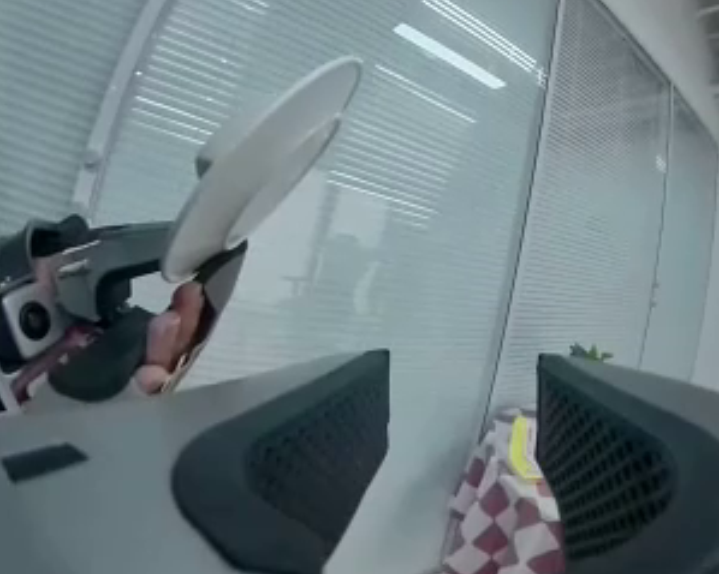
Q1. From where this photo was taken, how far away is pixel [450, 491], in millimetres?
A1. 1177 mm.

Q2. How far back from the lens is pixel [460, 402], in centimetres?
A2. 110.2 cm.

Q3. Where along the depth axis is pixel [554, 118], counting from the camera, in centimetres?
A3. 102.5 cm.

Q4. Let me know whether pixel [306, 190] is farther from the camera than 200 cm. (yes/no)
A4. No.

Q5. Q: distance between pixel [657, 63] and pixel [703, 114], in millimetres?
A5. 842 mm.

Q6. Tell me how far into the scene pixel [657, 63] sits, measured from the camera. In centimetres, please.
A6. 121.1 cm.

